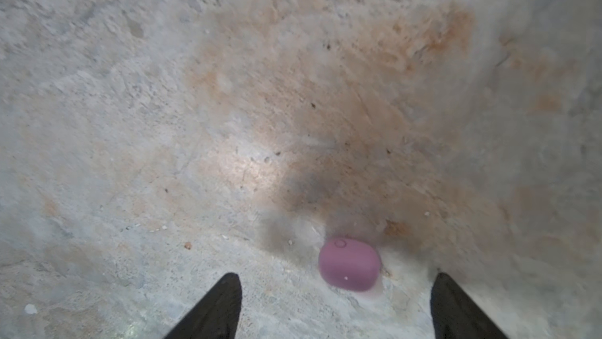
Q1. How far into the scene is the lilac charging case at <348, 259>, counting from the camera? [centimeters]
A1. around 9.6 centimeters

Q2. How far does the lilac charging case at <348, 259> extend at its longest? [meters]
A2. around 0.023 meters

